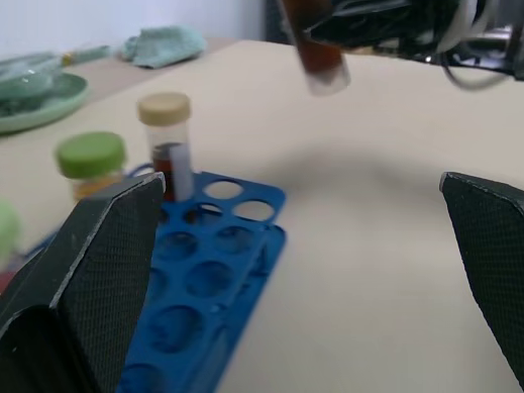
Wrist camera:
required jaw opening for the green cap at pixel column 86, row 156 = 0.03 m.
